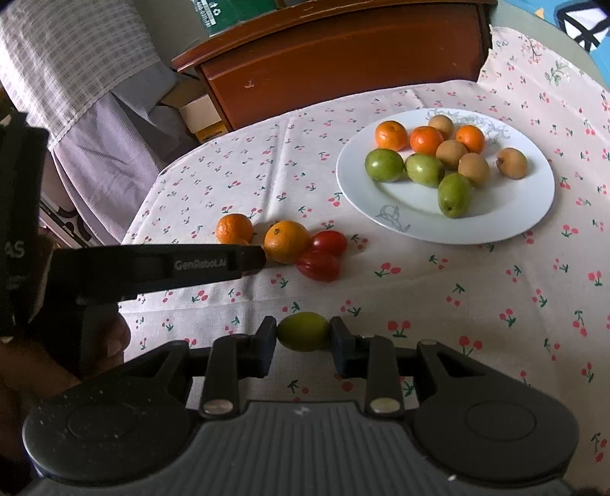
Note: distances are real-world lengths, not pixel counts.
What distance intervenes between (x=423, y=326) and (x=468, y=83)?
14.64 inches

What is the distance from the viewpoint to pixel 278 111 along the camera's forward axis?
1.322 ft

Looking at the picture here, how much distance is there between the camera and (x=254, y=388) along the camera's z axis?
6.29 inches

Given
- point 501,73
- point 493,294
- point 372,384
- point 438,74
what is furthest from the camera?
point 438,74

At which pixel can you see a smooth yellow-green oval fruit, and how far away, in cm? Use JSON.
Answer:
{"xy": [303, 331], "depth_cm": 13.1}

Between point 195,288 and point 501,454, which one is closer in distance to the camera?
point 501,454

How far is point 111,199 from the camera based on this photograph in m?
0.56

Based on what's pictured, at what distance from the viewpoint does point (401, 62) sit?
31.8 cm

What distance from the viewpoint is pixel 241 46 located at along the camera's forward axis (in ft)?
1.04

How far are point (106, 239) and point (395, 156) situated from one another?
75.8cm

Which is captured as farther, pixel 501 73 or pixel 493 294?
pixel 501 73

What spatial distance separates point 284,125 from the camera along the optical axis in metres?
0.38

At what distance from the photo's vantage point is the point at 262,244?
236mm

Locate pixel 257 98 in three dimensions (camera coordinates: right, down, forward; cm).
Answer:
(-6.9, -24.5, 38.7)

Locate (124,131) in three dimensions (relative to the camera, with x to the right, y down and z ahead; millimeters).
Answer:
(-373, -264, 468)

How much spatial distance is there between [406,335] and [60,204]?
2.896 ft

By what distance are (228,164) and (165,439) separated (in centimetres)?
36.8

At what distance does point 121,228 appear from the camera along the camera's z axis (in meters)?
0.59
